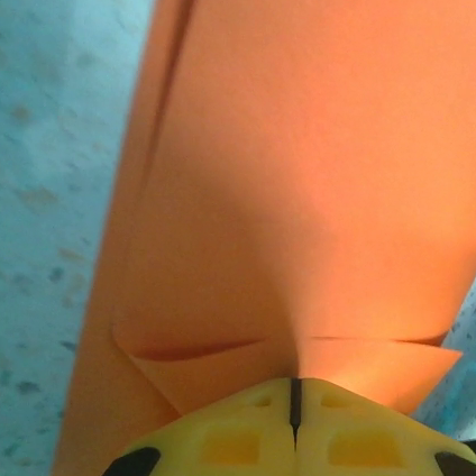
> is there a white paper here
no
> Fingertips: closer than 7 cm to the paper at (x=325, y=174)?
yes
